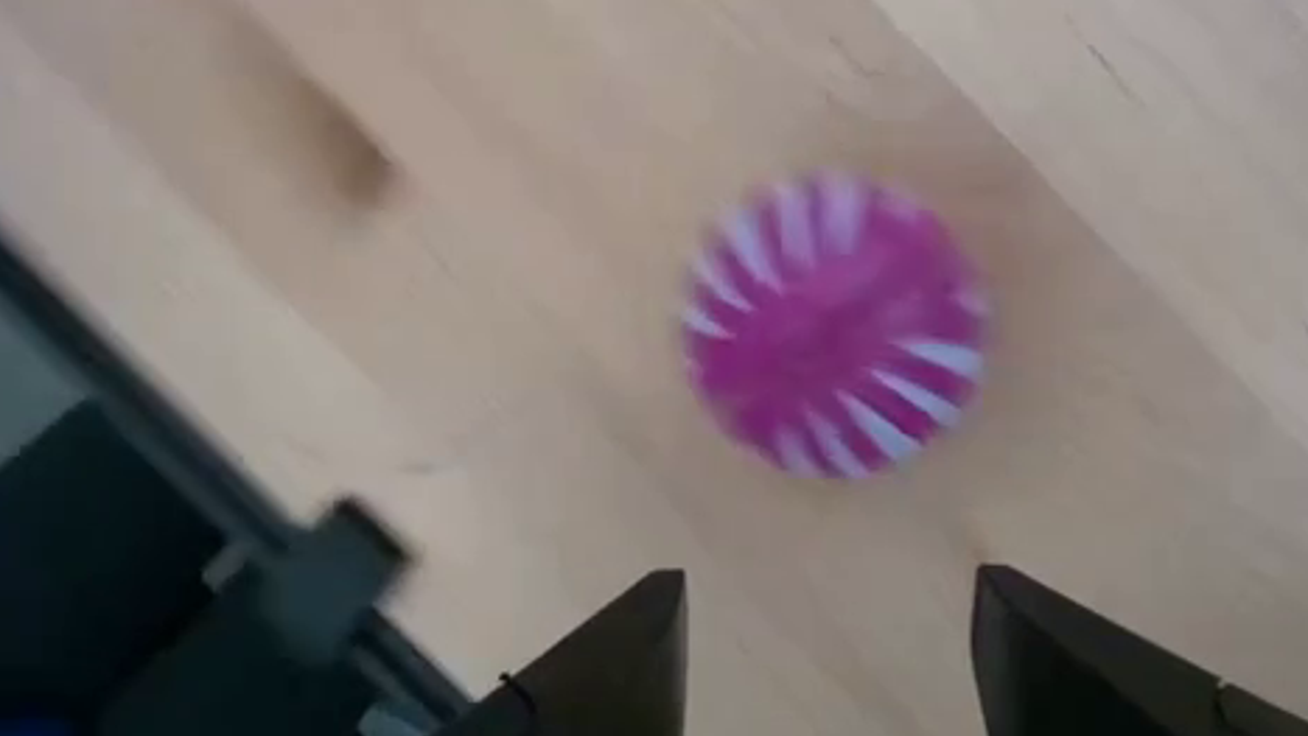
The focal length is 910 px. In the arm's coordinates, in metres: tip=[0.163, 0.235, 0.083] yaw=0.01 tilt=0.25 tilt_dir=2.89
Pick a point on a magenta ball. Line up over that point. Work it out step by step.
Magenta ball: pixel (833, 320)
Spot straight below the gripper: (876, 465)
Error right in the image ≈ -0.008 m
Error up in the image ≈ 0.026 m
Image right, in the arm's axes = (cos(yaw), sin(yaw)) = (cos(0.01), sin(0.01)) = (1.000, 0.010)
Image up, in the arm's axes = (-sin(yaw), cos(yaw)) = (-0.010, 1.000)
Move = error right * image right + error up * image up = -0.008 * (1.000, 0.010) + 0.026 * (-0.010, 1.000) = (-0.008, 0.026) m
Target = tip + move = (0.163, 0.235) + (-0.008, 0.026) = (0.155, 0.261) m
Length of the move = sqrt((-0.008)^2 + 0.026^2) = 0.027 m
Lined up already (within 0.02 m)? 0.027 >= 0.02, so no
